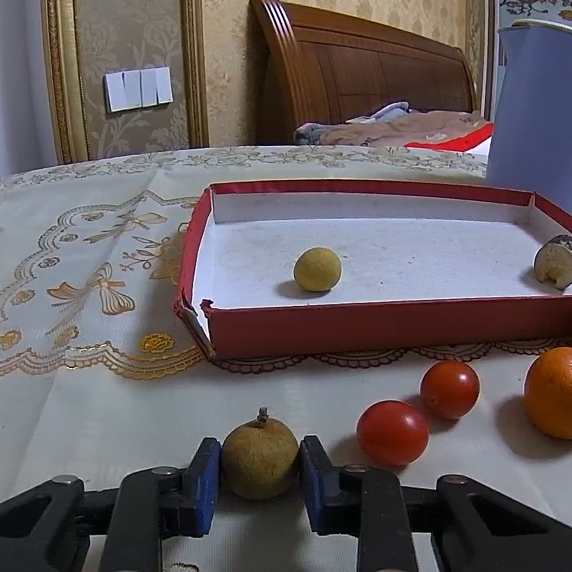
Which side is the red-rimmed tray at (436, 262) on compared to the small round yellow fruit at (318, 265) in the image, right or left?
=> right
Is the small round yellow fruit at (318, 265) less broad than 6.9 cm? Yes or no?
=> yes
